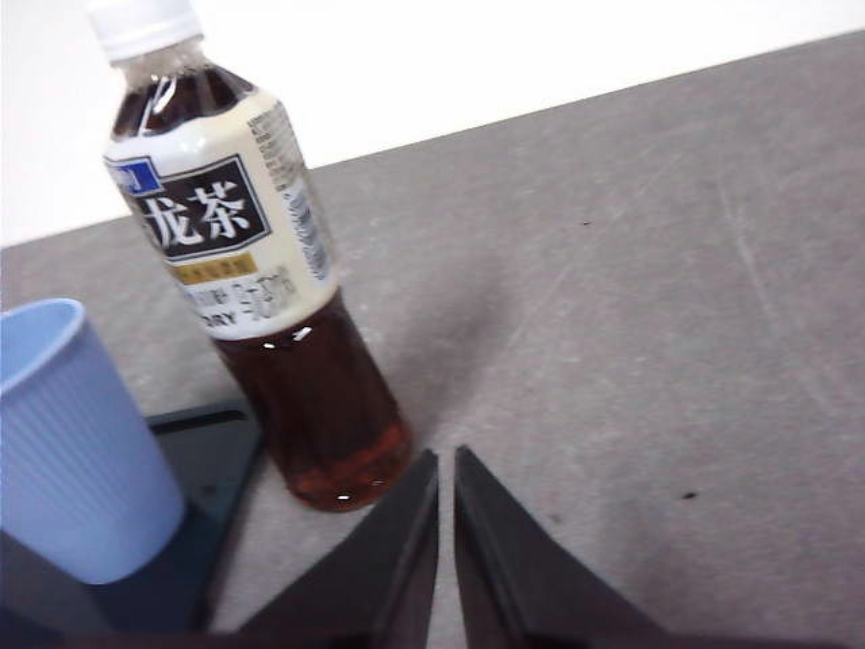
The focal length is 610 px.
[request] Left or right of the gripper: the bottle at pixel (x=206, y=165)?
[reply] Left, as far as I can tell.
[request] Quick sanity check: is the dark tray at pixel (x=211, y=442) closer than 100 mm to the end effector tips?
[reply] no
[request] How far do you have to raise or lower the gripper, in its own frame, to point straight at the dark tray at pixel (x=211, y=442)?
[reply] Move the gripper 109 mm down.
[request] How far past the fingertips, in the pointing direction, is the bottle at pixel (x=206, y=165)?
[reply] Still 94 mm.
